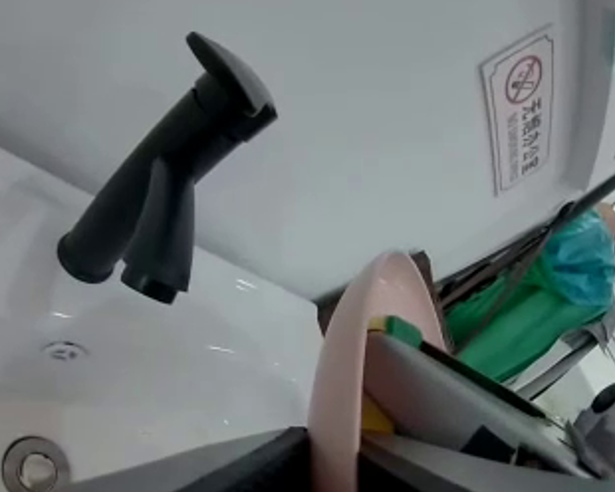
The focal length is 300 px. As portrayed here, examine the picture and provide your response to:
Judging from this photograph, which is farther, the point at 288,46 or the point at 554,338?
the point at 554,338

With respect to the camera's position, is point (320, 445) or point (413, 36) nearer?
point (320, 445)

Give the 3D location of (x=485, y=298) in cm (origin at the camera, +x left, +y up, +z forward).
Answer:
(-38.9, -10.8, 58.9)

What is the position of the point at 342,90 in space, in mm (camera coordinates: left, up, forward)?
(-32, 147, 270)

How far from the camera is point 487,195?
45.5 centimetres

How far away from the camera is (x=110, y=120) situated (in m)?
0.219

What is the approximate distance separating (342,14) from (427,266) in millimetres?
407

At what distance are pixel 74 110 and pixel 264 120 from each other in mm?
175

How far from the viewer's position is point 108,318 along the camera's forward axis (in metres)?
0.204

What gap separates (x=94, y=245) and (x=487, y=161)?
1.558 ft

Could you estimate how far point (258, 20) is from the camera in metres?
0.205

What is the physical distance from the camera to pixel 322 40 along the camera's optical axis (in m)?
0.230

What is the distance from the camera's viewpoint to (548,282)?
567mm

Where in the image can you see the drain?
[36,465]

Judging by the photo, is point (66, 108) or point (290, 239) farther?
point (290, 239)

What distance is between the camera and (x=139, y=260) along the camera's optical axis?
0.353 ft

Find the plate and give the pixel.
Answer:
(346, 433)

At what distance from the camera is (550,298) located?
1.908ft

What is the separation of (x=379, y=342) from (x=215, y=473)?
7.7 centimetres
